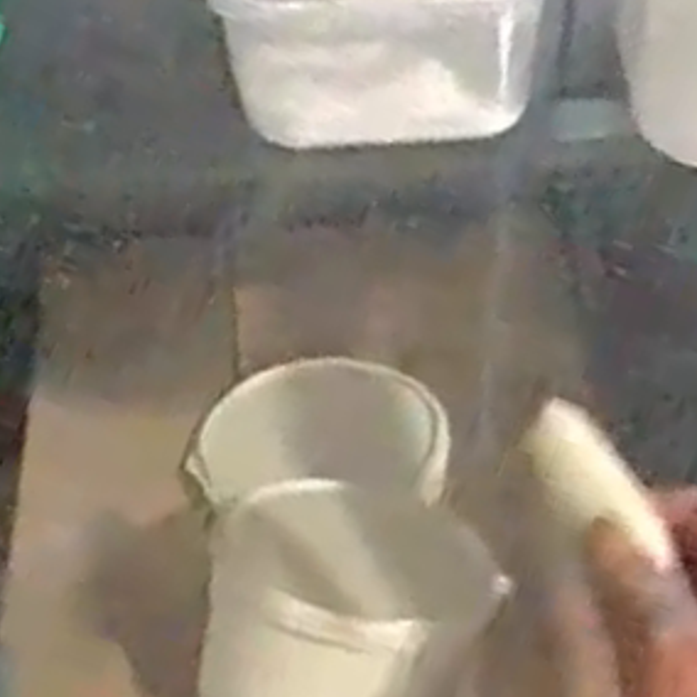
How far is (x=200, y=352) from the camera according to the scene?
1249mm

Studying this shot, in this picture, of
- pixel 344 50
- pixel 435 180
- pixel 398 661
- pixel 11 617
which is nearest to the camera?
pixel 344 50

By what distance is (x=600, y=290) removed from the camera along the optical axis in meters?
1.226

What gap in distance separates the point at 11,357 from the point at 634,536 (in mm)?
789

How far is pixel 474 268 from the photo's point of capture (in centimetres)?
127.8

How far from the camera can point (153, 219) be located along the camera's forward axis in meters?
1.208

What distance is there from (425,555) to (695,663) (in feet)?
2.476

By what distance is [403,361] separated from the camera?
4.289ft

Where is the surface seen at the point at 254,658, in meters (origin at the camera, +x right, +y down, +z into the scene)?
(-0.056, 0.186, 0.992)

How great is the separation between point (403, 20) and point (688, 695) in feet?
1.035

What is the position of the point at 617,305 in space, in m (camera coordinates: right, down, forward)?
(0.207, -0.033, 1.219)

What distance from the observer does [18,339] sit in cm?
117.4

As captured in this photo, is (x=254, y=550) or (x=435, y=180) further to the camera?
(x=435, y=180)

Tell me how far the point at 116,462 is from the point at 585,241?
1.291 feet

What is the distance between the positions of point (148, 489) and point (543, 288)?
1.116ft

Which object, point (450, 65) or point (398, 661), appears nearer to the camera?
point (450, 65)

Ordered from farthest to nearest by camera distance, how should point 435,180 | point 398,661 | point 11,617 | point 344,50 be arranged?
point 435,180, point 11,617, point 398,661, point 344,50

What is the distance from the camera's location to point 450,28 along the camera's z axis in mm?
622

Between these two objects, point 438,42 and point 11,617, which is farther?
point 11,617

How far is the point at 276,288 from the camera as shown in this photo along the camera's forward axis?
1.344m

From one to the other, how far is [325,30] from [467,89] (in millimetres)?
70

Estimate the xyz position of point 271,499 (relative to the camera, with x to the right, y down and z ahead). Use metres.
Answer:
(-0.048, 0.095, 1.030)

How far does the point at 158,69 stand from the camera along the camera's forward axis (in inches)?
46.46
